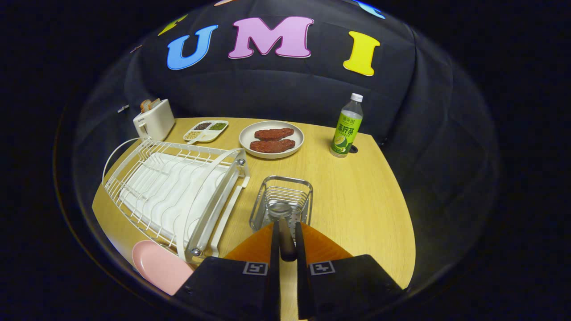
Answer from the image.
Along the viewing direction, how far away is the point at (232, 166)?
24.6 centimetres

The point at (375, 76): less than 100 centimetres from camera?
yes

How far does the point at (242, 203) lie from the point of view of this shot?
27.0 centimetres

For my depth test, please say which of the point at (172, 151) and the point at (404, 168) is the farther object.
the point at (404, 168)

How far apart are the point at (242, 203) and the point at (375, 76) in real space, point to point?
77.6 centimetres

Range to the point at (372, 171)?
37.3 centimetres

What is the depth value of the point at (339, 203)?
28.9 centimetres

